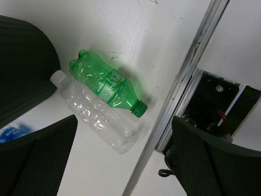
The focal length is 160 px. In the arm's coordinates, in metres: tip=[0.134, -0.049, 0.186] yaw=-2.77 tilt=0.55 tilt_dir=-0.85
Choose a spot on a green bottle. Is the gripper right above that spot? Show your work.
Green bottle: at (107, 86)
Going straight down, the gripper lands at: (146, 75)
Error right in the image ≈ -0.060 m
Error up in the image ≈ -0.009 m
Image right, in the arm's axes = (cos(yaw), sin(yaw)) = (cos(-2.77), sin(-2.77)) = (-0.932, -0.363)
Image up, in the arm's axes = (-sin(yaw), cos(yaw)) = (0.363, -0.932)
Move = error right × image right + error up × image up = -0.060 × (-0.932, -0.363) + (-0.009) × (0.363, -0.932) = (0.053, 0.030) m
Target = tip + move = (0.134, -0.049) + (0.053, 0.030) = (0.187, -0.019) m
Length of the move = √(0.053² + 0.030²) = 0.061 m
Lined up (within 0.02 m)? 0.061 ≥ 0.02, so no
